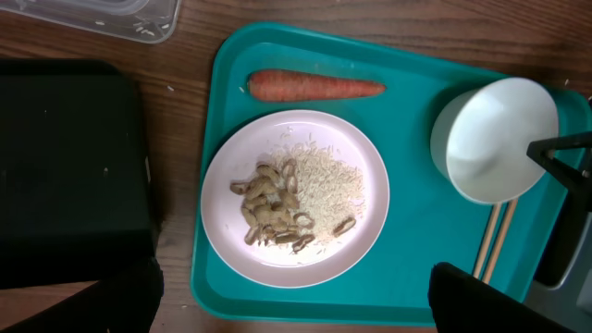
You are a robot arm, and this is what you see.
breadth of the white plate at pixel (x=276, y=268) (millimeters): 187
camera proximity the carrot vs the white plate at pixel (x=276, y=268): carrot
